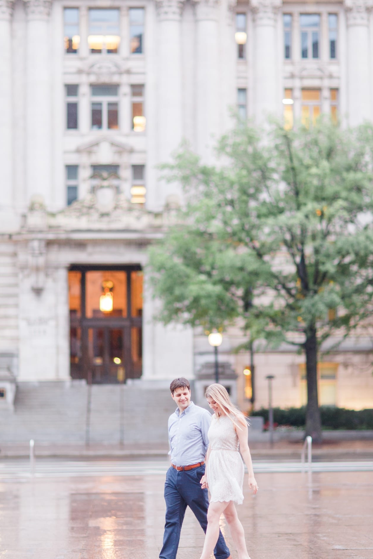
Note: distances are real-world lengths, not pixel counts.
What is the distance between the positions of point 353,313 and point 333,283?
1.48 metres

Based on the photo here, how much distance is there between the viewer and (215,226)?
104 feet

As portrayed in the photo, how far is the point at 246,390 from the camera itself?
4568 cm

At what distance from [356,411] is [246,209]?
11.7m

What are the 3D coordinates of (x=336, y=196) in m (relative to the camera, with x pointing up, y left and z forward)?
(2.88, -5.18, 32.15)

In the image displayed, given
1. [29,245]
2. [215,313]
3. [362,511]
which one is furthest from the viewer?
[29,245]

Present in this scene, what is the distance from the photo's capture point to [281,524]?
13.5 meters

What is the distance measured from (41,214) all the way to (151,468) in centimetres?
2092

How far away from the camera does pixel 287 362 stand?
46.4m

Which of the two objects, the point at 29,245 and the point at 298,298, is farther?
the point at 29,245

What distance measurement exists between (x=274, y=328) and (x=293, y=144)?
6833 mm

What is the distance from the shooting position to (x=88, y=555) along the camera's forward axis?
1109cm

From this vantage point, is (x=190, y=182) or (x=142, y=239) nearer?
(x=190, y=182)

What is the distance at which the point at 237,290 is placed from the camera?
34.6 meters

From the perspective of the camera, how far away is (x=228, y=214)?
1268 inches

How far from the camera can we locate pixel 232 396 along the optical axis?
40.1 metres

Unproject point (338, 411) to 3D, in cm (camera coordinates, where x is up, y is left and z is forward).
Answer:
(-556, -642, 3943)

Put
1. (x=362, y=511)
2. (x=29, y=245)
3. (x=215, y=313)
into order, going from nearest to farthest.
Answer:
(x=362, y=511) → (x=215, y=313) → (x=29, y=245)

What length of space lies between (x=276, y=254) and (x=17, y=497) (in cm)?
1850

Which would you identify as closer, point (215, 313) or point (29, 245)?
point (215, 313)

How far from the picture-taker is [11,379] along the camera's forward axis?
134 ft

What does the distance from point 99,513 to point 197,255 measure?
787 inches

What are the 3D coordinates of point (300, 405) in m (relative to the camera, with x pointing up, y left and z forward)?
(-6.08, -5.51, 45.01)
